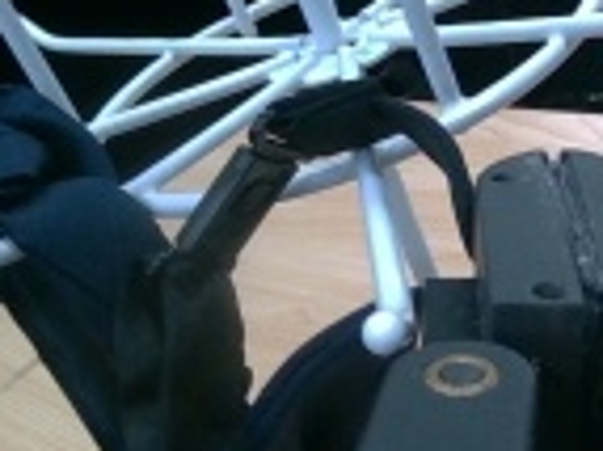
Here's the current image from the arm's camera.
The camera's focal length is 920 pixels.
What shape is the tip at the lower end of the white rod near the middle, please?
The tip is rounded, like a small ball.
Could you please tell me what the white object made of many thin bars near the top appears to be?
It appears to be a white wire rack or frame.
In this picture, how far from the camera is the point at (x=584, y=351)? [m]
0.080 m
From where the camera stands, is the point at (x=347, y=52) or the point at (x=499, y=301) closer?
the point at (x=499, y=301)
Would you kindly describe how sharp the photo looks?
Rather blurry and soft.
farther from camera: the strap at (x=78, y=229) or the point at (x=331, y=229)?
the point at (x=331, y=229)
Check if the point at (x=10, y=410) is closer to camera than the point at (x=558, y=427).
nope
